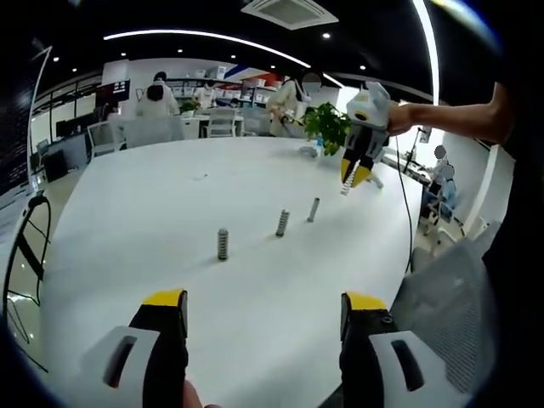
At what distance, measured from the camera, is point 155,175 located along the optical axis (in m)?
0.501

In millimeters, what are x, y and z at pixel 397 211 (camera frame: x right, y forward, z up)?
(513, 577, 3)

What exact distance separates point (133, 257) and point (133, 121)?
3.421ft

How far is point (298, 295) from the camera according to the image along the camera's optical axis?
0.241 metres

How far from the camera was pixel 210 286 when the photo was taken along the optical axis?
0.230 metres

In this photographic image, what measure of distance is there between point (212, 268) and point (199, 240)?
6.9 centimetres

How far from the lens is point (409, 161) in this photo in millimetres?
2078

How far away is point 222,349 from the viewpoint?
0.157 m

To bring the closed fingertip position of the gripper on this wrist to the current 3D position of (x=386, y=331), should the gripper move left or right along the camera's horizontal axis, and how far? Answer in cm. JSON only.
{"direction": "right", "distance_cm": 5.1}

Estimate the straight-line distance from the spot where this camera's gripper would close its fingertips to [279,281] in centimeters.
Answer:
15.2

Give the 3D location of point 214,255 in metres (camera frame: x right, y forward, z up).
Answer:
(-0.088, 0.281, -0.072)

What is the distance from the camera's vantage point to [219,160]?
0.697 m

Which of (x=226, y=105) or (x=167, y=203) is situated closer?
(x=167, y=203)

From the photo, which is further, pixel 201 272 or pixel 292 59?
pixel 292 59

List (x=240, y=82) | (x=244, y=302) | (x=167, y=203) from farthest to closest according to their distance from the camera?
1. (x=240, y=82)
2. (x=167, y=203)
3. (x=244, y=302)

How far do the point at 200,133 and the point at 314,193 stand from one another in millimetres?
2892

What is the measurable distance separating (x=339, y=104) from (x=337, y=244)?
251.65 inches

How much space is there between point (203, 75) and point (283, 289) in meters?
5.894

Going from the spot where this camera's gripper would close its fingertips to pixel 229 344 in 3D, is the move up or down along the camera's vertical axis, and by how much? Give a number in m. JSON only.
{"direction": "down", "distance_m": 0.097}

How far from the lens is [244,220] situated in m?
0.377

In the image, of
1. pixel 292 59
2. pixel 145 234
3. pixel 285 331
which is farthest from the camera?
pixel 292 59

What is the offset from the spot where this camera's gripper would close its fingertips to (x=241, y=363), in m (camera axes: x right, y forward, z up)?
(-0.033, 0.031, -0.111)

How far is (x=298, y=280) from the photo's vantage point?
10.41 inches

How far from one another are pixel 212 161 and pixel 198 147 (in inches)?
10.16

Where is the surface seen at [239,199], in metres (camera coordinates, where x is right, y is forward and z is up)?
(-0.072, 0.449, 0.032)

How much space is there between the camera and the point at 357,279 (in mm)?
278
